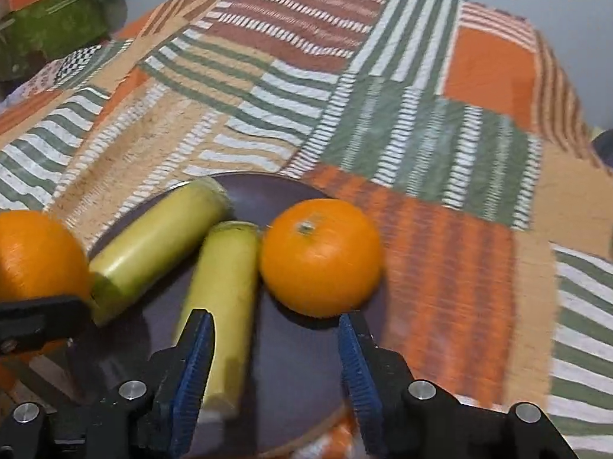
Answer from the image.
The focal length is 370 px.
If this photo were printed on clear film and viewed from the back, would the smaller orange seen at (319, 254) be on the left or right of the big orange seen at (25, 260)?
Left
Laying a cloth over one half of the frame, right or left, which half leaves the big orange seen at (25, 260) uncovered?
Right
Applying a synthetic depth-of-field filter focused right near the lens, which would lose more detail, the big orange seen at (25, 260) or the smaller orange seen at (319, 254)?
The smaller orange
